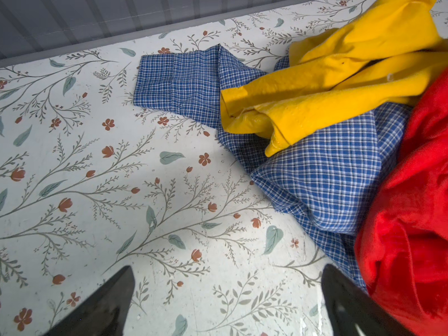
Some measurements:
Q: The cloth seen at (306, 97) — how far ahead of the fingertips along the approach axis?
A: Around 107 millimetres forward.
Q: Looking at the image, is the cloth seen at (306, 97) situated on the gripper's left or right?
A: right
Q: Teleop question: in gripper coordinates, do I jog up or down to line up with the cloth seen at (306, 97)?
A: Shift up.
